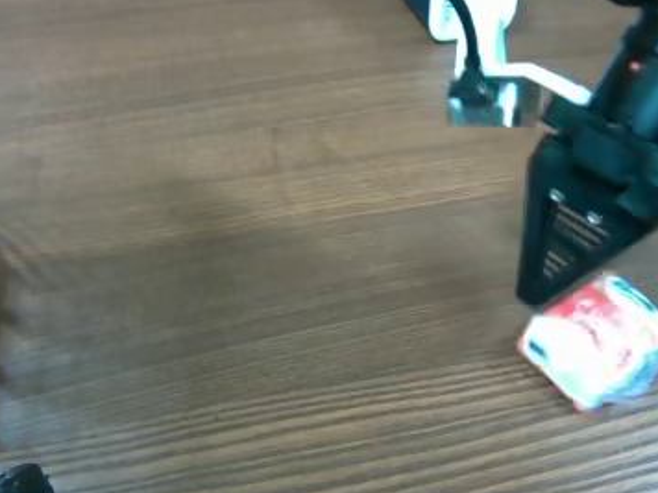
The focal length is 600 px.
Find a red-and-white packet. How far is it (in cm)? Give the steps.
Pixel: (601, 342)
Endpoints: (557, 387), (644, 296)
Apparent size = sqrt((644 - 557)^2 + (387 - 296)^2) = 126 px
Physical size: about 6.8 cm
Depth = focal length * physical size / apparent size = 600 * 6.8 / 126 = 32.4 cm
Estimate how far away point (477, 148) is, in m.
0.452
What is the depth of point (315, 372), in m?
0.328
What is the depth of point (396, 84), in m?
0.494
